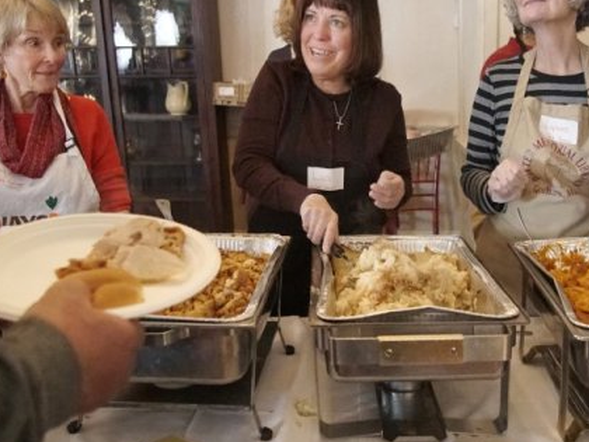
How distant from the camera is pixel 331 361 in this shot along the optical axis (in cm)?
111

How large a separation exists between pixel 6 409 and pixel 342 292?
2.72ft

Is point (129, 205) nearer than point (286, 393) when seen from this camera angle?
No

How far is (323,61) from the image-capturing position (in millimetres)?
1748

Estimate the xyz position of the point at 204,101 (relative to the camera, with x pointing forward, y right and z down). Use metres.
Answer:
(4.50, -0.65, -0.88)

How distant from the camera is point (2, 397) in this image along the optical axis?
1.85ft

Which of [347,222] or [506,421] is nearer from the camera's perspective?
[506,421]

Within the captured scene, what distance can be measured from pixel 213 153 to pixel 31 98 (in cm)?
272

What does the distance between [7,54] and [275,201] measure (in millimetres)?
860

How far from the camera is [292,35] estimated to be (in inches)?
74.2

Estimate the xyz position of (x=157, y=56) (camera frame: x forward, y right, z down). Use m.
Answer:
(4.53, -0.99, -1.21)

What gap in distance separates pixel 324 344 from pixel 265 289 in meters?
0.20

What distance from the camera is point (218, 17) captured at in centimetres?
460

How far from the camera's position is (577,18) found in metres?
1.74

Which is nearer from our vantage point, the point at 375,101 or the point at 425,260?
the point at 425,260

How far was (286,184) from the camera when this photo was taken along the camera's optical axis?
65.6 inches

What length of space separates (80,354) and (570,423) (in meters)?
0.95

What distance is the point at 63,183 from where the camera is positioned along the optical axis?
1.83 metres

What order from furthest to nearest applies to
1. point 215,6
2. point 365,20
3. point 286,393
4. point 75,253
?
1. point 215,6
2. point 365,20
3. point 286,393
4. point 75,253

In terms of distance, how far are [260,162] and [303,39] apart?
15.2 inches

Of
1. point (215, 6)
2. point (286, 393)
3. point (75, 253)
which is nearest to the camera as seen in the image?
point (75, 253)

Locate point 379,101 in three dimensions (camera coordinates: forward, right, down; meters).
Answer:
(1.86, 0.27, -0.37)

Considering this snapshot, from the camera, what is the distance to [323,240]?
1.46 meters
